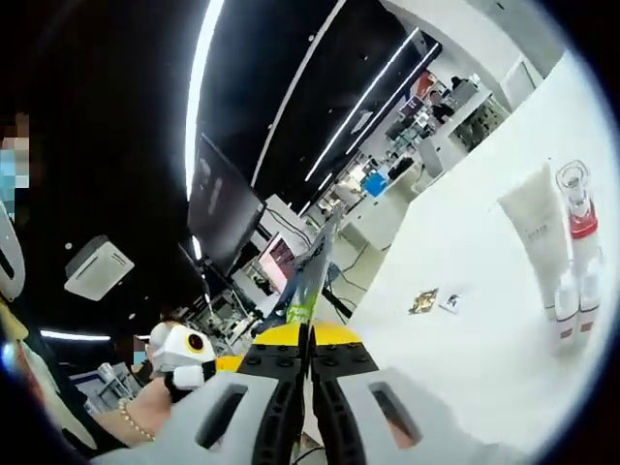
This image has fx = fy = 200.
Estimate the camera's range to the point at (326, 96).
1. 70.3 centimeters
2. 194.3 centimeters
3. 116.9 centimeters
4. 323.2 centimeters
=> 4.
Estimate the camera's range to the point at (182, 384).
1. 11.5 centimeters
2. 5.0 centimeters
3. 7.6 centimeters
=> 1.
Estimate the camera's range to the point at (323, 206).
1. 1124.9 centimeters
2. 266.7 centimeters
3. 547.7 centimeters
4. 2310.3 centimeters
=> 3.
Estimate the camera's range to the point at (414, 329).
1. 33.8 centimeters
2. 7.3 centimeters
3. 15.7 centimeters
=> 1.
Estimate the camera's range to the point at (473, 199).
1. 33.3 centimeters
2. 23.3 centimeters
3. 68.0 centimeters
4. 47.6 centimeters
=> 4.
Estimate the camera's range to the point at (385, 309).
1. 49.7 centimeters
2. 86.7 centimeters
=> 1.
